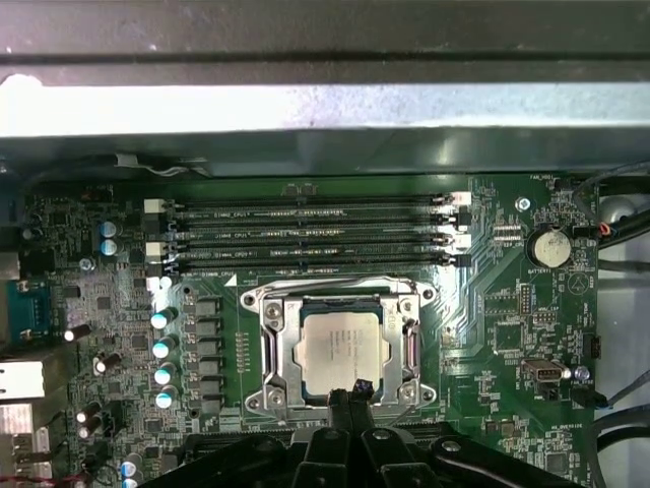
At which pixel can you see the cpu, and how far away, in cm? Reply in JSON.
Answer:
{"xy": [341, 349], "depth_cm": 20.8}

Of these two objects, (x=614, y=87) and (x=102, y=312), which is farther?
(x=102, y=312)

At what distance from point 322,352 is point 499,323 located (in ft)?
0.323

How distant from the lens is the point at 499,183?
214 millimetres

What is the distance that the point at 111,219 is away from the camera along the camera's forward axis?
206mm

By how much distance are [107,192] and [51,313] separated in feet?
0.229

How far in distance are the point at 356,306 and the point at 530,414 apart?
11.9cm

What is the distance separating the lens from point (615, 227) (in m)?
0.229

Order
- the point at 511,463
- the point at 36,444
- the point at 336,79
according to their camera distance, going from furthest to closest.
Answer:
the point at 36,444 > the point at 511,463 > the point at 336,79

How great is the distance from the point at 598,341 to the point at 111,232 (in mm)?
262

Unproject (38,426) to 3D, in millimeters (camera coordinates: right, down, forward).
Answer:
(-134, 83, 187)

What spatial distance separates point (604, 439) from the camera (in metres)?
0.232

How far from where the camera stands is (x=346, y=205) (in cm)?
20.9

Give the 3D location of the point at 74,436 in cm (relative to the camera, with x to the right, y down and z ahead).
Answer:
(-13.3, 10.0, 21.2)

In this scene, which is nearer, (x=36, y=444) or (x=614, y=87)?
(x=614, y=87)

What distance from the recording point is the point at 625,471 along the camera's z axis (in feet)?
0.799

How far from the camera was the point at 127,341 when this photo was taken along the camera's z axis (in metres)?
0.211

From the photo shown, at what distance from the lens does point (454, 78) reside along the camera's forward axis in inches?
2.37
